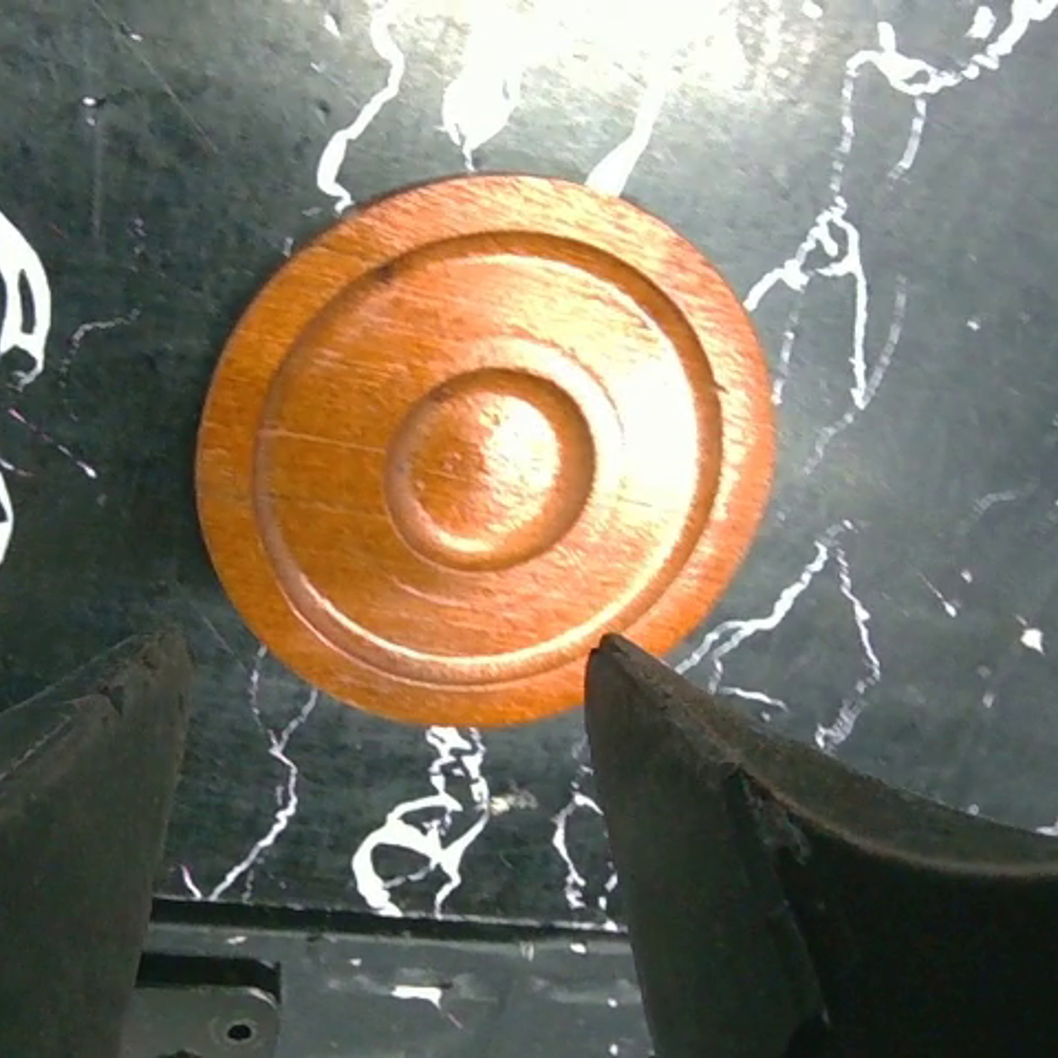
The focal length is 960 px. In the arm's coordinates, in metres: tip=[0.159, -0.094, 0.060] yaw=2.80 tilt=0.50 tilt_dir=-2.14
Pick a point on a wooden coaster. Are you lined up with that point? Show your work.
Wooden coaster: at (481, 461)
Spot straight below the gripper: (360, 553)
Offset right in the picture ≈ 0.024 m
Offset up in the picture ≈ 0.017 m
Picture right, in the arm's axes = (cos(yaw), sin(yaw)) = (cos(2.80), sin(2.80)) = (-0.942, 0.335)
Picture up, in the arm's axes = (-sin(yaw), cos(yaw)) = (-0.335, -0.942)
Move = offset right × picture right + offset up × picture up = 0.024 × (-0.942, 0.335) + 0.017 × (-0.335, -0.942) = (-0.028, -0.008) m
New position = tip + move = (0.159, -0.094) + (-0.028, -0.008) = (0.131, -0.102) m
Distance to move = √((-0.028)² + (-0.008)²) = 0.029 m
Lined up (within 0.02 m)? 0.029 ≥ 0.02, so no
